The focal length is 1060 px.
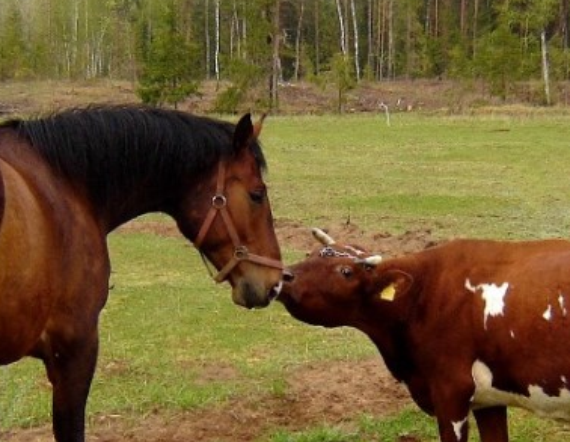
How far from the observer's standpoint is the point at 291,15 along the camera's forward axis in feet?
246

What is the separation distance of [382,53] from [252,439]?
222 ft

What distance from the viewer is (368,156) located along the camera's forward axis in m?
28.5

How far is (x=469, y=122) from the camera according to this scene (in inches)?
1560

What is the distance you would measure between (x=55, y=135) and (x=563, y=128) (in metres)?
32.7

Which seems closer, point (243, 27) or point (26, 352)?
point (26, 352)

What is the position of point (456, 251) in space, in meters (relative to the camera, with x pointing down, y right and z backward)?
(0.19, 1.10, -6.75)

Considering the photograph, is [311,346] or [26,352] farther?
[311,346]

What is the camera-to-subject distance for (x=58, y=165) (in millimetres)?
5398

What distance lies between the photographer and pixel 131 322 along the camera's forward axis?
11804mm

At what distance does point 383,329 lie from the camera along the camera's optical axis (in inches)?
268

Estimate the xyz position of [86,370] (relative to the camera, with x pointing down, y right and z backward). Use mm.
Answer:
(719, -954, -5113)

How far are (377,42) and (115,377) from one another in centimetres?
6779

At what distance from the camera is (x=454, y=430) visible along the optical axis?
20.7 feet

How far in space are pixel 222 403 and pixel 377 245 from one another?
700cm

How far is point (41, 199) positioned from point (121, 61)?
231ft

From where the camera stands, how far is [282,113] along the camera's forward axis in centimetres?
4775

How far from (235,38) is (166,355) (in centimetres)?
6242

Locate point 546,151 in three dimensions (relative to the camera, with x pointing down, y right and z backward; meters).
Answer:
(-1.89, 7.10, -28.63)

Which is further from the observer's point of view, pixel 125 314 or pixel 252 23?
pixel 252 23

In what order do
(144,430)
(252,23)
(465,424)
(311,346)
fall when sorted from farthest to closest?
(252,23)
(311,346)
(144,430)
(465,424)

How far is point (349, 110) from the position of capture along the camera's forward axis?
168 ft

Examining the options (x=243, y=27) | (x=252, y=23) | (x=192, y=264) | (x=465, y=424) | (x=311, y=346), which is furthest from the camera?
(x=243, y=27)
